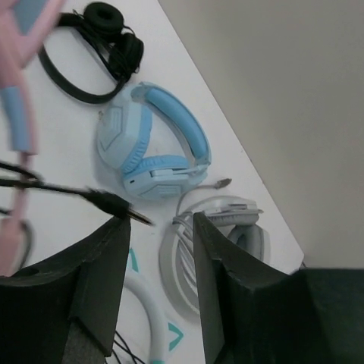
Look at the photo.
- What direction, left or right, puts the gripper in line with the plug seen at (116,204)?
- Left
